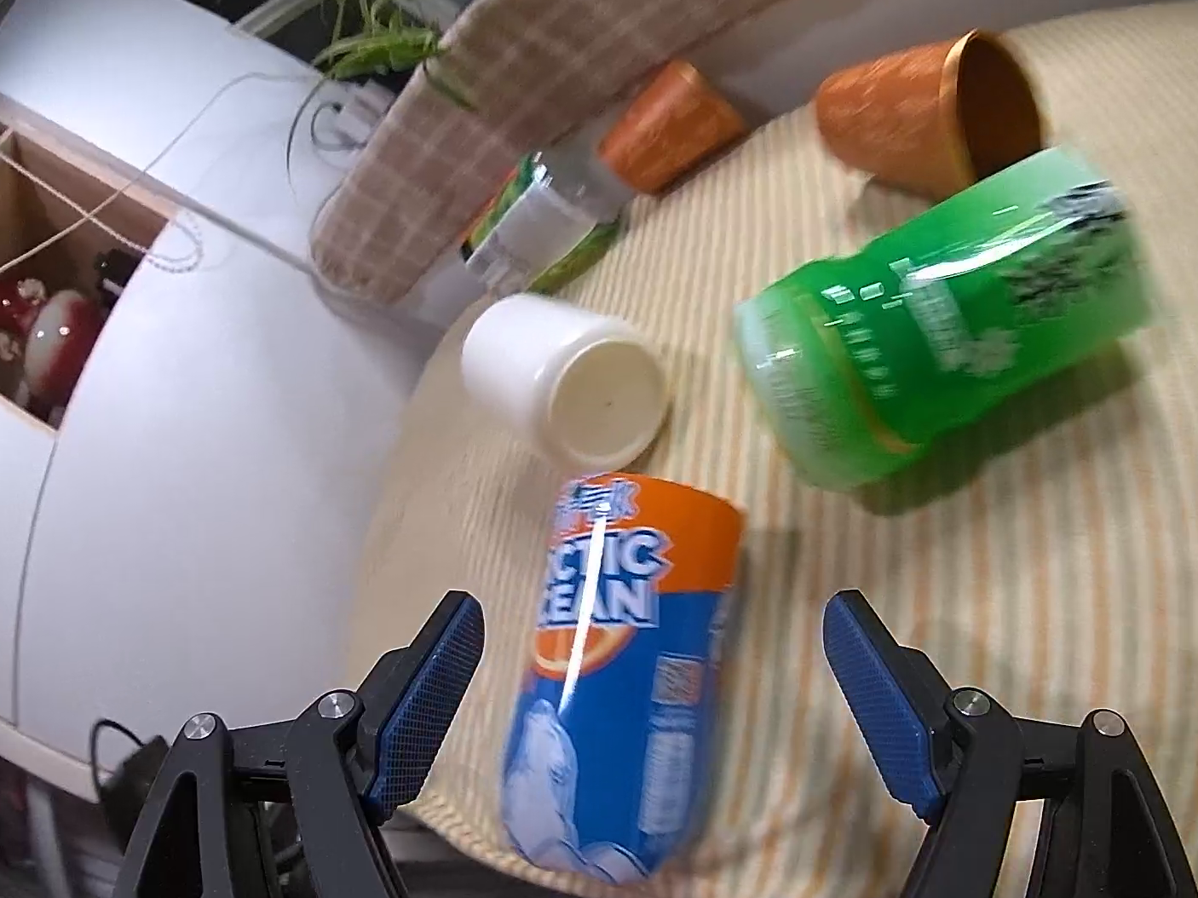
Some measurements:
Estimate how far from the lens the white cup is. Answer in a sentence.
Answer: The camera sees the white cup at a depth of 19.5 cm.
Point to a green cup, then give the depth in centimeters.
Answer: (946, 317), 10.4 cm
